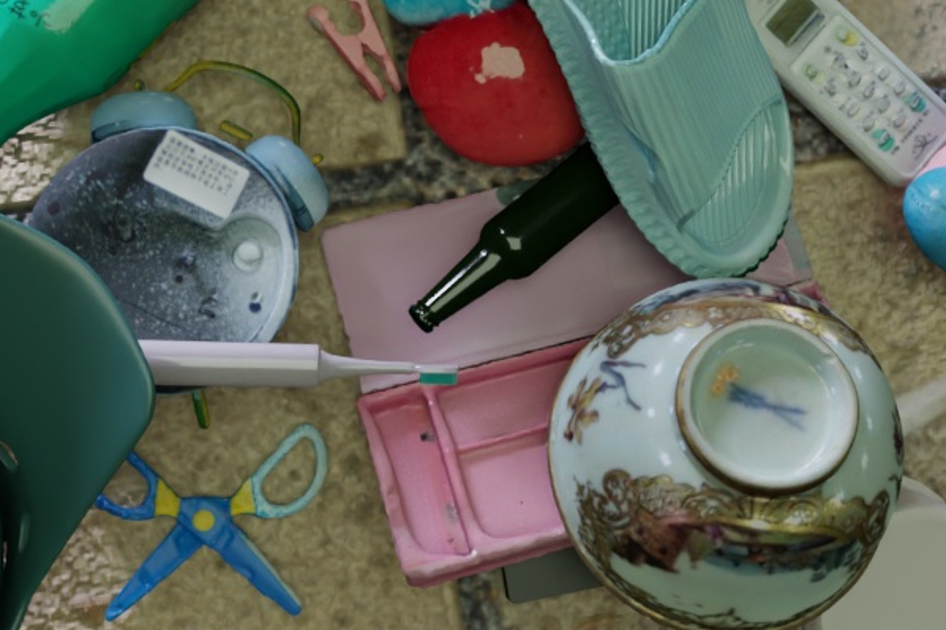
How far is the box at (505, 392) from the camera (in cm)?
68.9
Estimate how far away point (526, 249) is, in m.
0.65
